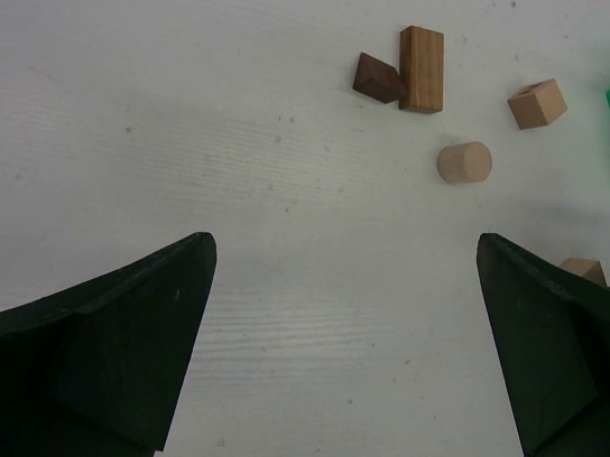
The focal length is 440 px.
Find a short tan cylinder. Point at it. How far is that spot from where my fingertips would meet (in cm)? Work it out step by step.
Where the fingertips would meet: at (341, 264), depth ≈ 14.8 cm
Short tan cylinder: at (464, 162), depth ≈ 31.3 cm
Forward = object depth - fingertip depth = 31.3 - 14.8 = 16.5 cm
Right of the fingertips ≈ 7.9 cm
Down from the fingertips ≈ -4.5 cm
Distance = sqrt(forward^2 + right^2 + down^2) = sqrt(16.5^2 + 7.9^2 + (-4.5)^2) = 18.8 cm
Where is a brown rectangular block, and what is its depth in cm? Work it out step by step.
Position in the image: (422, 45)
Edges: (421, 111), (422, 28)
Apparent size = sqrt((422 - 421)^2 + (111 - 28)^2) = 83 px
Real size ≈ 6.1 cm
Depth = focal length * real size / apparent size = 440 * 6.1 / 83 = 32.3 cm
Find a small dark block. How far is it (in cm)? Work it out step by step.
Position in the image: (377, 81)
Edges: (357, 70), (407, 92)
Apparent size = sqrt((407 - 357)^2 + (92 - 70)^2) = 55 px
Real size ≈ 3.8 cm
Depth = focal length * real size / apparent size = 440 * 3.8 / 55 = 30.4 cm
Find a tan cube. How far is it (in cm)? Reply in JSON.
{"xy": [536, 104], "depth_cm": 35.1}
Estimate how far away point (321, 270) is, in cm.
28.8
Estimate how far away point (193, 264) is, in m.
0.134
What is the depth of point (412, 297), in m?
0.322
